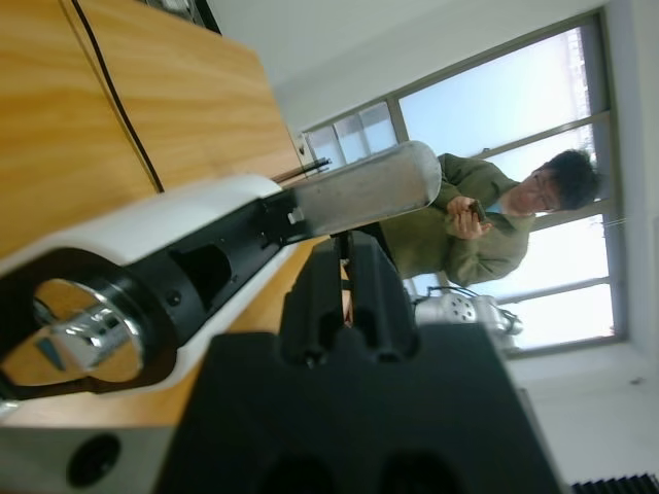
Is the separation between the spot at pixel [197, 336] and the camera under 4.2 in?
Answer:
no
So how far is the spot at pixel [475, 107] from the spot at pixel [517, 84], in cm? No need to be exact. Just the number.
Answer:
28
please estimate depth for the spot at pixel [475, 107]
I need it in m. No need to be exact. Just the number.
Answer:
2.14
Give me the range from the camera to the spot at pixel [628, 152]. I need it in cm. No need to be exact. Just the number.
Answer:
183
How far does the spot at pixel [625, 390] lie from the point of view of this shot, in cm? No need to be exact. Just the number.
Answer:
221
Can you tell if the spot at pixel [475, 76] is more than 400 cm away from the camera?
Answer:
no
